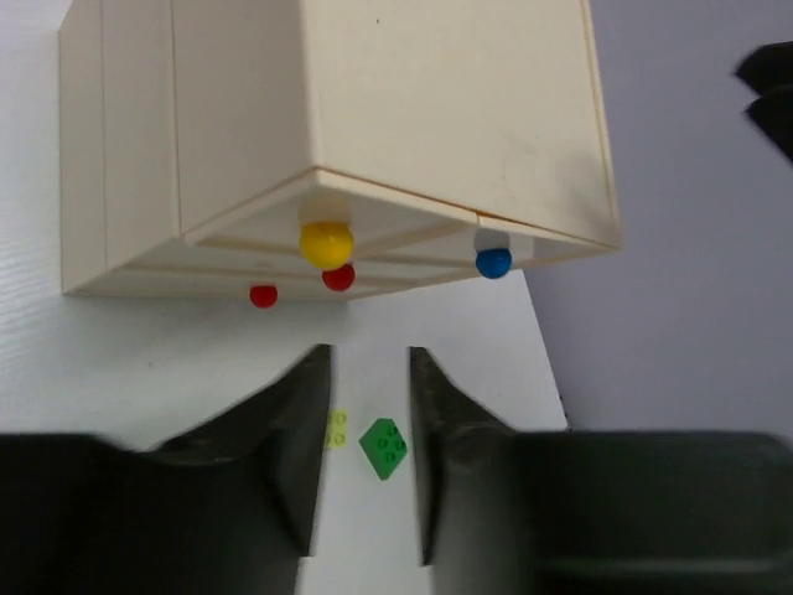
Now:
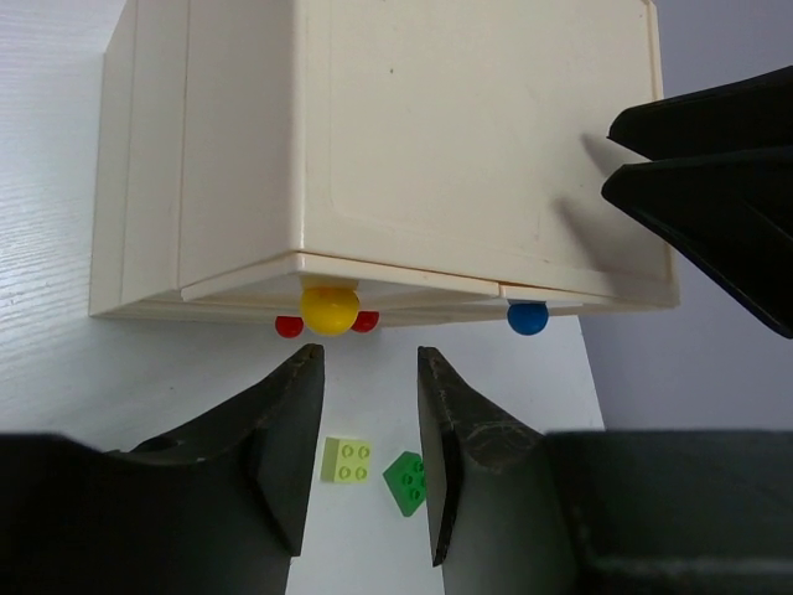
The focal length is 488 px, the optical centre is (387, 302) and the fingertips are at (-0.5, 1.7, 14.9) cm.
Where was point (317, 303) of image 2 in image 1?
[317, 237]
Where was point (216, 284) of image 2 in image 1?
[226, 220]
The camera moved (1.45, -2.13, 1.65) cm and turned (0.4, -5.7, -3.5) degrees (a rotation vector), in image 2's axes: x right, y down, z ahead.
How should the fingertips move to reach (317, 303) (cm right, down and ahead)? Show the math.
Same point in image 1: (317, 237)
Lens distortion: small
Corrected for the turn = (317, 237) rotated by (-0.4, 5.7, 3.5) degrees = (370, 238)
Disparity in y = 238 - 303 = -65 px
Pixels from centre = 238 - 302 = -64 px
Depth = (focal length * move down - pixels from centre * move ahead) / disparity = (488 * (-2.13) - (-64) * 1.65) / (-65) = (-1039.44 - (-105.6)) / (-65) = -933.84 / (-65) = 14.4 cm
Right of the camera = (x - centre x) * depth / focal length = (317 - 387) * 14.4 / 488 = -2.1 cm
Down from the camera = (y - centre y) * depth / focal length = (303 - 302) * 14.4 / 488 = 0.0 cm
Offset = (right, down, depth) - fingertips = (-2.1, 0.0, 14.4) - (-0.5, 1.7, 14.9) = (-1.6, -1.7, -0.5) cm
Between the fingers? maybe
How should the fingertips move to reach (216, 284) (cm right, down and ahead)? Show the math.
Same point in image 1: (226, 220)
Lens distortion: small
Corrected for the turn = (226, 220) rotated by (-0.4, 5.7, 3.5) degrees = (283, 218)
Disparity in x = 283 - 216 = 67 px
Pixels from centre = 283 - 387 = -104 px
Depth = (focal length * move right - pixels from centre * move ahead) / disparity = (488 * 1.45 - (-104) * 1.65) / 67 = (707.6 - (-171.6)) / 67 = 879.2 / 67 = 13.1 cm
Right of the camera = (x - centre x) * depth / focal length = (216 - 387) * 13.1 / 488 = -4.6 cm
Down from the camera = (y - centre y) * depth / focal length = (284 - 302) * 13.1 / 488 = -0.5 cm
Offset = (right, down, depth) - fingertips = (-4.6, -0.5, 13.1) - (-0.5, 1.7, 14.9) = (-4.1, -2.2, -1.8) cm
Between the fingers? no
